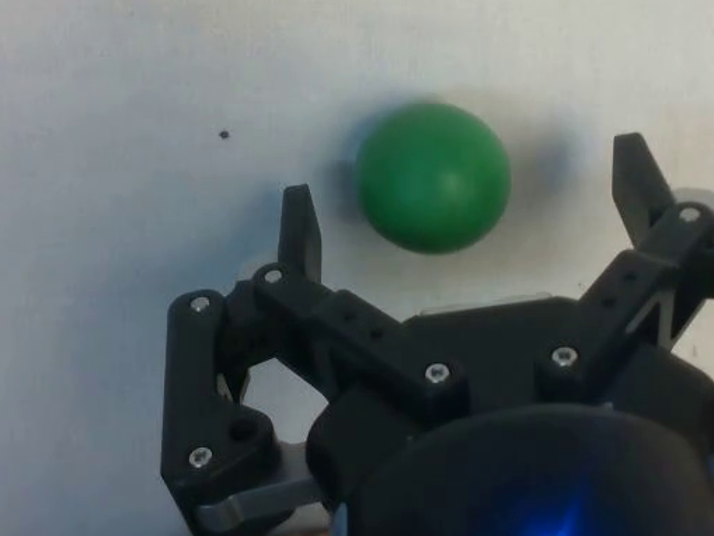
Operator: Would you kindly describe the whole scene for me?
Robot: A black robotic gripper with two open fingers reaches in from the bottom of the view over a pale, whitish surface. A smooth green ball rests on the surface near the fingertips. There is a small dark speck to the left of the ball, and a blue glow shows on the gripper's body at the bottom.
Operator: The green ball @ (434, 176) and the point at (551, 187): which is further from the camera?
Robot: the point at (551, 187)
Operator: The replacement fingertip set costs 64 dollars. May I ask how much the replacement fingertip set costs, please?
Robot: The replacement fingertip set costs 64 dollars.
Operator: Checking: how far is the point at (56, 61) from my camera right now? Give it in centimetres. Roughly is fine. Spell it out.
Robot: twenty-four centimetres
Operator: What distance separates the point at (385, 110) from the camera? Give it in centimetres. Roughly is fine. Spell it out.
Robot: twenty-six centimetres
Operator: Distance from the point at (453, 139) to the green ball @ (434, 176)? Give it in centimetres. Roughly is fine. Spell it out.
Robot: one centimetre
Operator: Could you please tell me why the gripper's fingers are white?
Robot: They're actually black, not white.
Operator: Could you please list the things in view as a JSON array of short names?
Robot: ["green ball", "black robotic gripper", "pale surface", "small dark speck"]
